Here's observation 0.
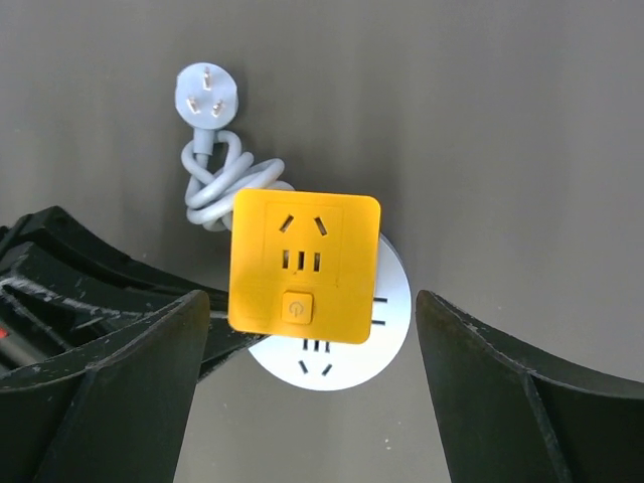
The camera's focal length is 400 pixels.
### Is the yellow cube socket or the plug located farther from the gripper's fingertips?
the plug

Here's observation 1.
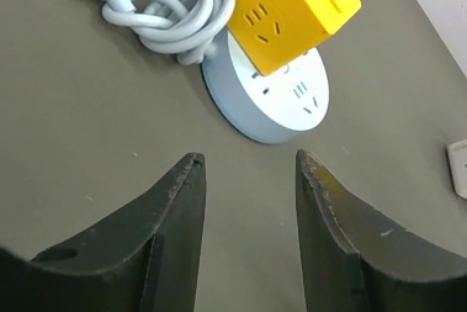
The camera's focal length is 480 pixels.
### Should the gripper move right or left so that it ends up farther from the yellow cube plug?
left

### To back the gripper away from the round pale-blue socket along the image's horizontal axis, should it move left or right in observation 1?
left

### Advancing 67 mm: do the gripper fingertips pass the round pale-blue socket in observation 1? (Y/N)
N

